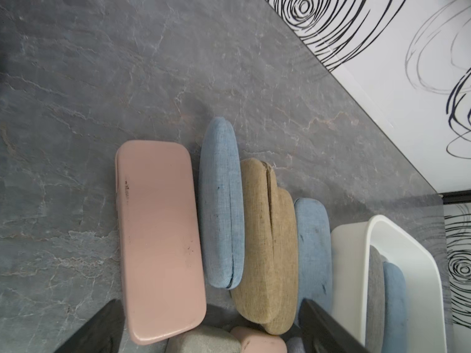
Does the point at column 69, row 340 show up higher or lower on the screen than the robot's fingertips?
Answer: The point at column 69, row 340 is lower in the shot.
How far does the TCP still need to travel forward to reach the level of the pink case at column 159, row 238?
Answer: Ignoring sideways offset, the pink case at column 159, row 238 is ahead of the fingertips along the tool axis by 0.083m.
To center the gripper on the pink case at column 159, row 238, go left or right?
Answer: To line up with the pink case at column 159, row 238, the gripper must shift left.
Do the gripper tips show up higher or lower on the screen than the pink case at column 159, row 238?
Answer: In the image, the gripper tips appear lower than the pink case at column 159, row 238.
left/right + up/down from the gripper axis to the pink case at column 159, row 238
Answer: Aligning the claw with the pink case at column 159, row 238 in the gripper's own frame takes 0.046m to the left and 0.032m down.
